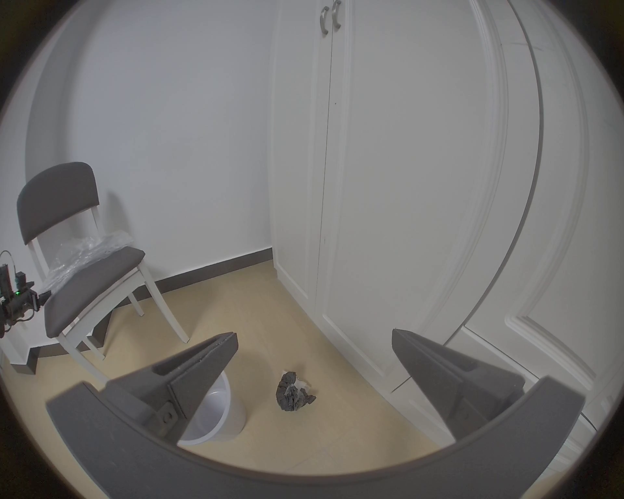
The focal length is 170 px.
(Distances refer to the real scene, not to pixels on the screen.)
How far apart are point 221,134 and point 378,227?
831 mm

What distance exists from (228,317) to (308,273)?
1.506ft

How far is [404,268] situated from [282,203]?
51.4cm

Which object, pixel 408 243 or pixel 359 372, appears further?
pixel 359 372

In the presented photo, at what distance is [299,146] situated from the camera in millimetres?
458

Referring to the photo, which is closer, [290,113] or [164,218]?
[290,113]

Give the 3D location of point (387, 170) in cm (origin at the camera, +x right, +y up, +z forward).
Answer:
(13.5, 14.1, 26.6)

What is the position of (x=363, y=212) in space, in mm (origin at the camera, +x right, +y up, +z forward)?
(108, 78, 341)

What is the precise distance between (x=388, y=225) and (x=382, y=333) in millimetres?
269

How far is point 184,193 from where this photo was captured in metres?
0.671

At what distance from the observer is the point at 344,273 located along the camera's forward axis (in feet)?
1.464

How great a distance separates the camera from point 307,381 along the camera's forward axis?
496mm

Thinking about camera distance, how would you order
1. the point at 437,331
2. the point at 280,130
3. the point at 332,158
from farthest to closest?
the point at 280,130 > the point at 332,158 > the point at 437,331

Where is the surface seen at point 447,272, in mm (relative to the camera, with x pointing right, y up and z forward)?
(216, -37, 222)

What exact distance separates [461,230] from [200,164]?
3.161ft

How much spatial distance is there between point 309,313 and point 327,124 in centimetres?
70.4

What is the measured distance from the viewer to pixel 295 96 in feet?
1.312

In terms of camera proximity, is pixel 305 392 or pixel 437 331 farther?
pixel 305 392

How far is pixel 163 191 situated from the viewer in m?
0.607

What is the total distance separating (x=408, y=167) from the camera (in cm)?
23.4

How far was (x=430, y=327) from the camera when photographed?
0.853 ft

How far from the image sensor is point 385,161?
26.4 cm

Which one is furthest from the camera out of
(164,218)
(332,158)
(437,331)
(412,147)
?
(164,218)
